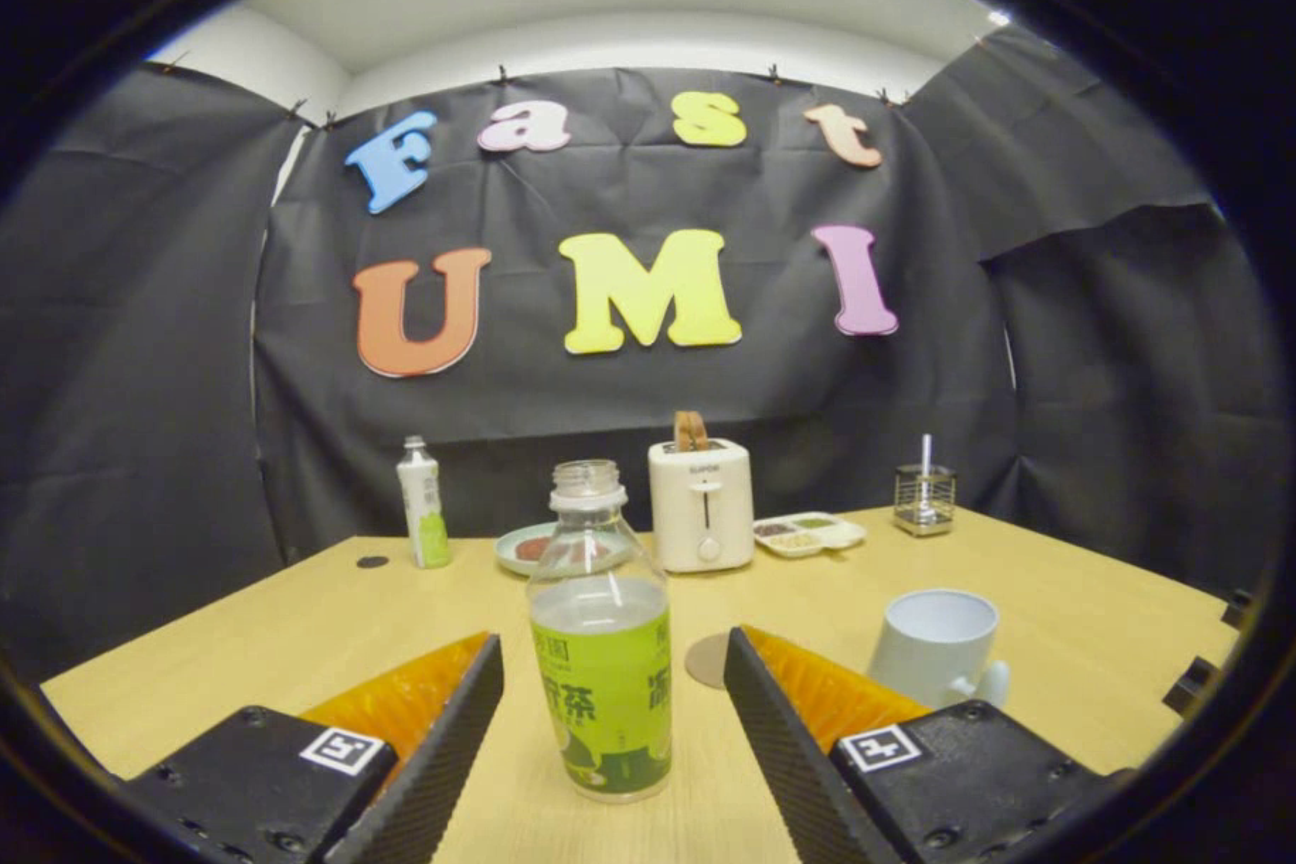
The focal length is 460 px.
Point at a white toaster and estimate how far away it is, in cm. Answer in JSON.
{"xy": [700, 503], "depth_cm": 50.8}
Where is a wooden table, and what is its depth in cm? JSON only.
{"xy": [266, 656], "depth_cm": 28.5}
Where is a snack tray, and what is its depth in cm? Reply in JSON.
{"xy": [808, 531], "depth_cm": 60.1}
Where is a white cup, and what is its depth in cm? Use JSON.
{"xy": [936, 645], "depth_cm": 16.7}
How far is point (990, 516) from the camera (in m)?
0.822
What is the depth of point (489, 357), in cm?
84.0
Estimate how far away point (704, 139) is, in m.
0.844
